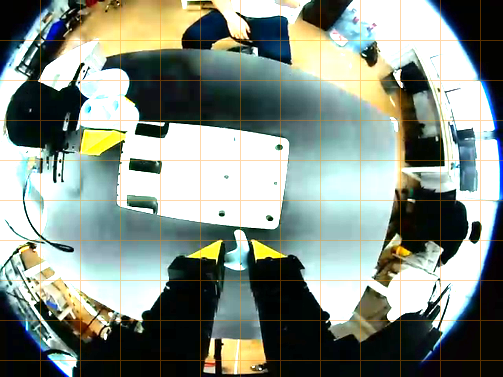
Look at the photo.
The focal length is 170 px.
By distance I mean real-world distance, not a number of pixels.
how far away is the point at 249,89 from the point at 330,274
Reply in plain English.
The real-world distance between the point at 330,274 and the point at 249,89 is approximately 43.7 centimeters.
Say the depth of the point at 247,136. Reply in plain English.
The camera's distance to the point at 247,136 comes out to 27.0 centimeters.
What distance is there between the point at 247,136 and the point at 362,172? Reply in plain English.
The direct distance between the point at 247,136 and the point at 362,172 works out to 27.9 centimeters.
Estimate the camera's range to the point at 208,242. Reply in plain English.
The camera depth at the point at 208,242 is 27.4 centimeters.
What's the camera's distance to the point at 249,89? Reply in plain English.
The point at 249,89 is at a depth of 27.6 centimeters.
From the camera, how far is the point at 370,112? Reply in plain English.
In this image, the depth of the point at 370,112 is roughly 31.6 centimeters.
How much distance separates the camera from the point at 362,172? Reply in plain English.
Along the camera's viewing axis, the point at 362,172 is 31.4 centimeters out.
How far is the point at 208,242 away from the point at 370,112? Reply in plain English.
The segment joining the point at 208,242 and the point at 370,112 has a length of 49.7 centimeters.
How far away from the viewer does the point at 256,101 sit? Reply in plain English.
Measured from the camera, the point at 256,101 is 27.8 centimeters away.
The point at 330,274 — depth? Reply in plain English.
By my estimate, the point at 330,274 is 31.1 centimeters from the camera.
